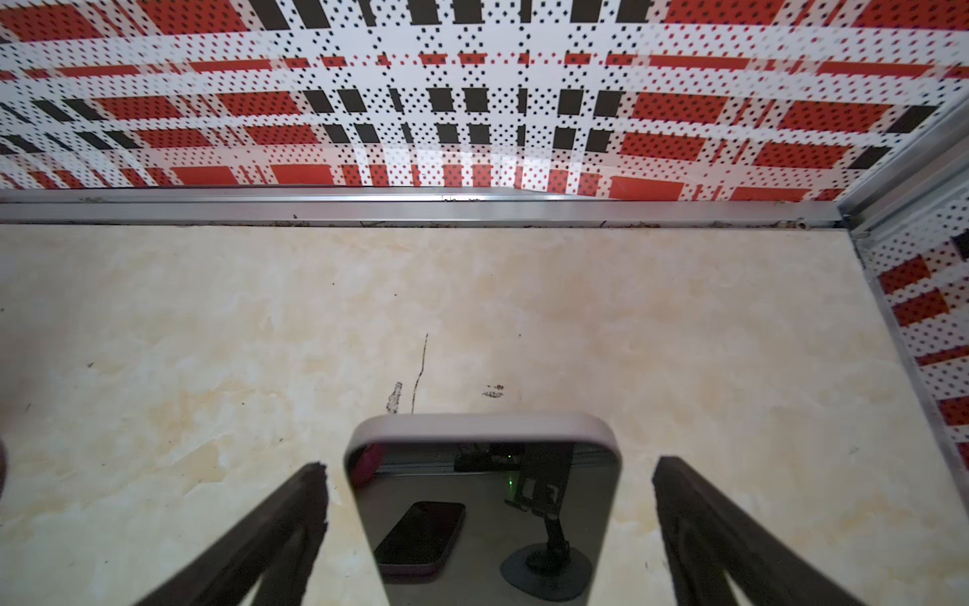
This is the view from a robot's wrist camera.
sideways and up-down TCP shift to the phone: 0.024m to the left; 0.023m down
